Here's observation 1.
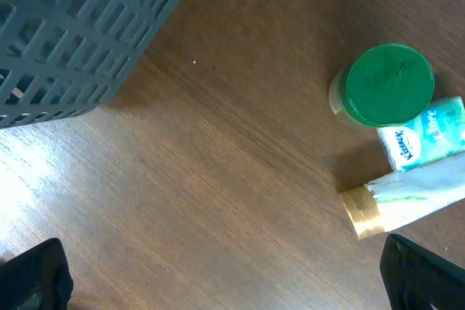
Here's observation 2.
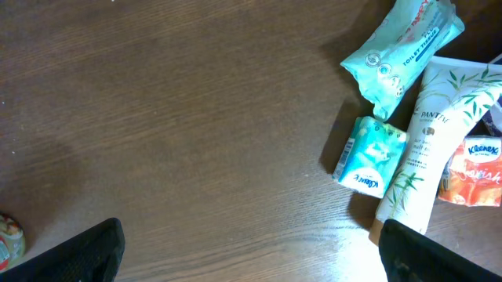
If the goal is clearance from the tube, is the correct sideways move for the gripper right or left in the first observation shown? Left
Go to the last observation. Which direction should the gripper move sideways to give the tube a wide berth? Left
